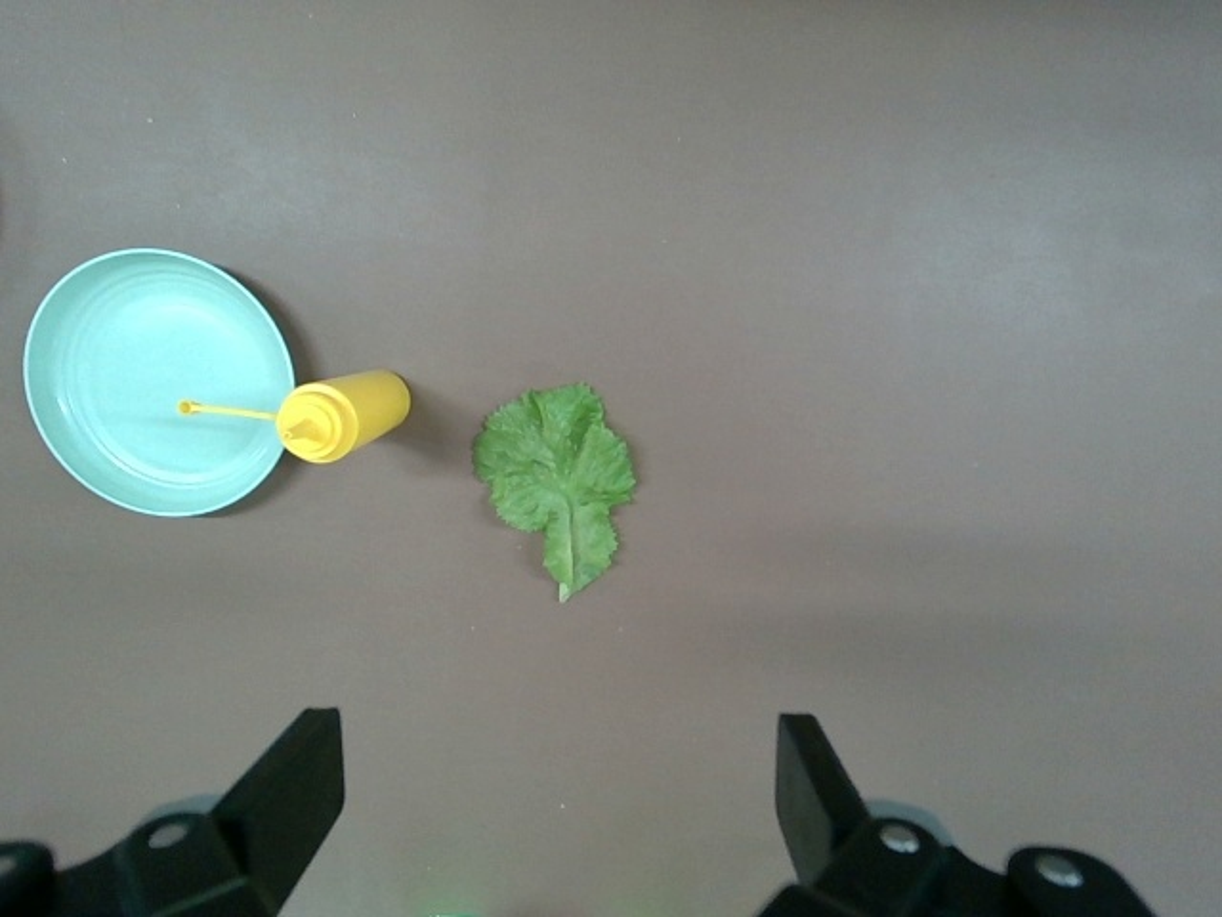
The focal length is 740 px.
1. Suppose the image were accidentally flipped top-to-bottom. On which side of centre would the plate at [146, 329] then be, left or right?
Left.
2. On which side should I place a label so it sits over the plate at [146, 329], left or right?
Left.
